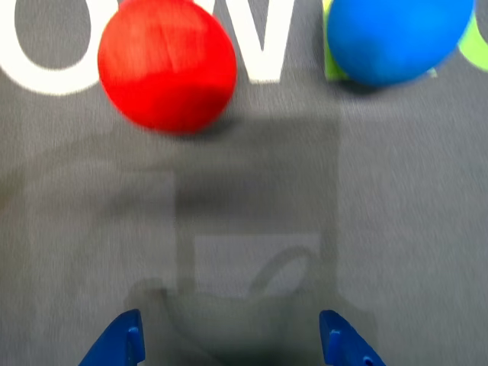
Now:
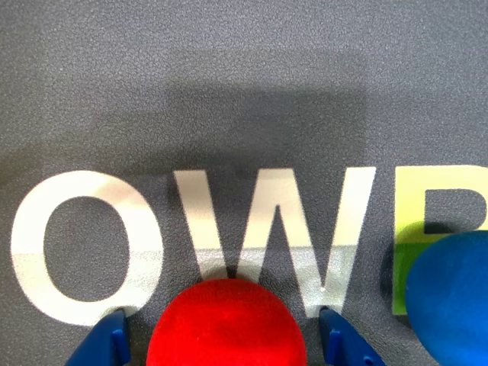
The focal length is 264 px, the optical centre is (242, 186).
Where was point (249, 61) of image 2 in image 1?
out of view
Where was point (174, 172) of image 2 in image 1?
out of view
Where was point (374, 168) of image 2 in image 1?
out of view
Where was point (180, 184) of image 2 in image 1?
out of view
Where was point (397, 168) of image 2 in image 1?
out of view
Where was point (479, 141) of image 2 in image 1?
out of view
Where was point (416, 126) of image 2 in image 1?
out of view
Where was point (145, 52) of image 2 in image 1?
out of view
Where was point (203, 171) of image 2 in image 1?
out of view
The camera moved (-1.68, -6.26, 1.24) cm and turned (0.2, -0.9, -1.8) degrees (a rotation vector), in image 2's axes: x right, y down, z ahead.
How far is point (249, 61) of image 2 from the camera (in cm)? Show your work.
Same point in image 1: out of view, so can't triangulate
Depth: about 6.5 cm
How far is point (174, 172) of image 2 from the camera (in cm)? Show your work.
Same point in image 1: out of view, so can't triangulate
Depth: about 6.6 cm
